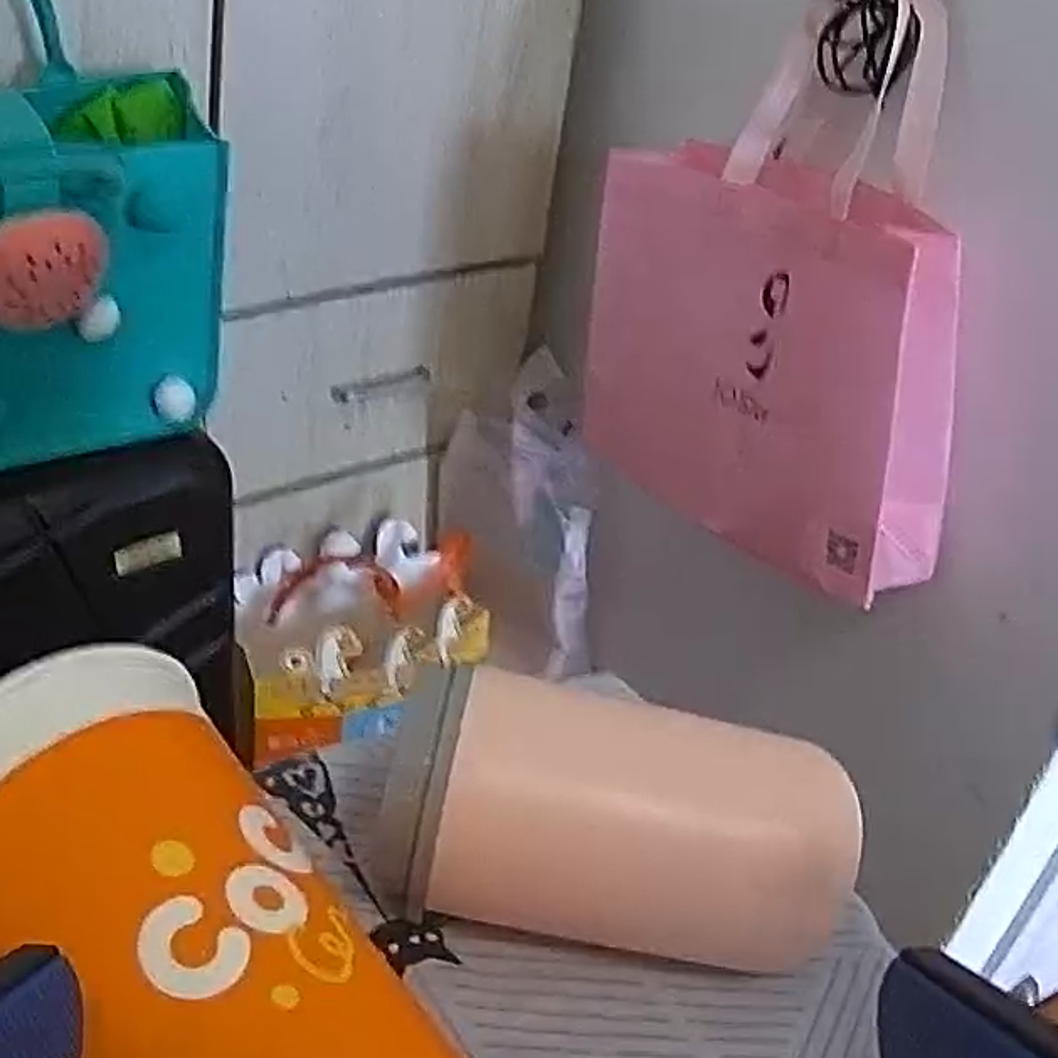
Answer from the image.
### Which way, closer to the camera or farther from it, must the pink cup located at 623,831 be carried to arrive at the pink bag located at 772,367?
farther

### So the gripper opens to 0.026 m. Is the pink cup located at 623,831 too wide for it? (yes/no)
yes

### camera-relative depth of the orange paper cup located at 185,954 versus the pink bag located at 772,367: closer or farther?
closer

